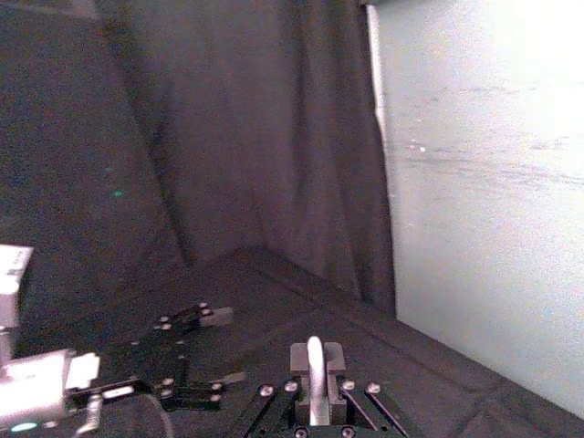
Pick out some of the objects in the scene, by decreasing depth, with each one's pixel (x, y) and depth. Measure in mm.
black curtain: [256, 119], 757 mm
black curtain: [79, 186], 649 mm

